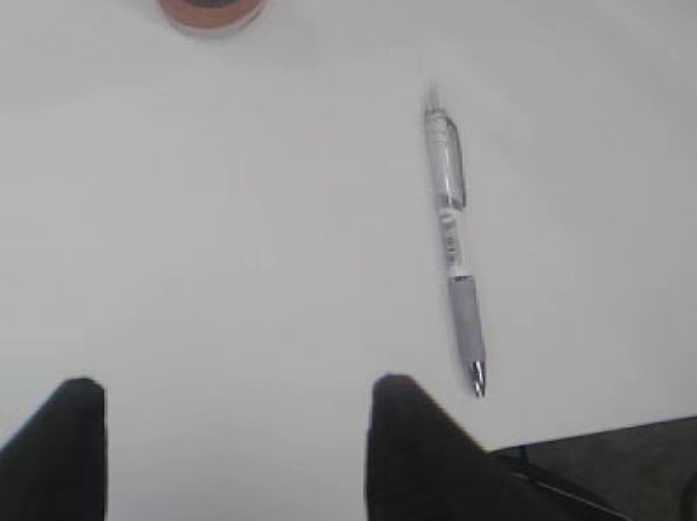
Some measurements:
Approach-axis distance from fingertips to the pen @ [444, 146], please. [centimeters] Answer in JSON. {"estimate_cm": 30.1}
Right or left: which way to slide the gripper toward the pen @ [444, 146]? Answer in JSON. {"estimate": "right"}
